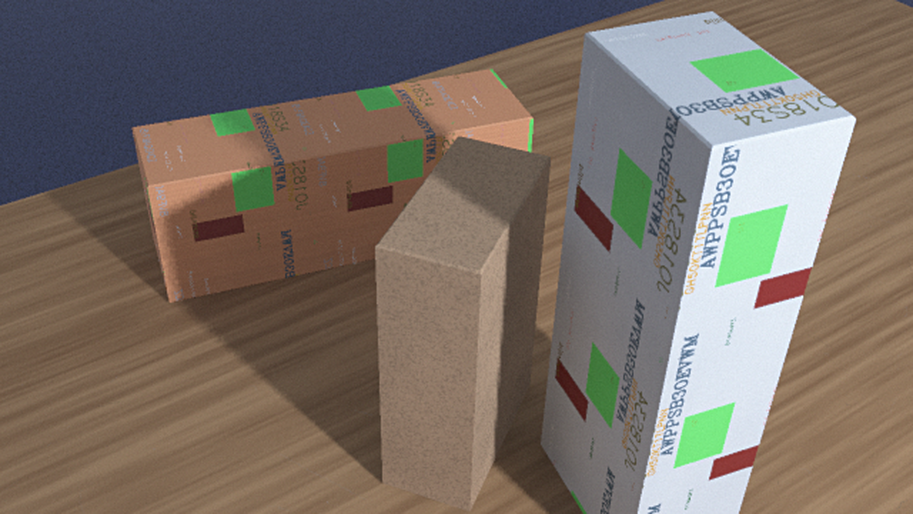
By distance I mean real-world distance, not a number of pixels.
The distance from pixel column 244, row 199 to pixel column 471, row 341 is 18.1 centimetres.
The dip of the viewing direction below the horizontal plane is 38 degrees.
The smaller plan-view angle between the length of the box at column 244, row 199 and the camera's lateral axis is 21 degrees.
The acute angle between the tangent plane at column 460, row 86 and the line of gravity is 90 degrees.
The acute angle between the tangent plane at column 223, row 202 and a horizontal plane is 90 degrees.
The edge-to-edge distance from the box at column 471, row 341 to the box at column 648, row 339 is 1.6 centimetres.
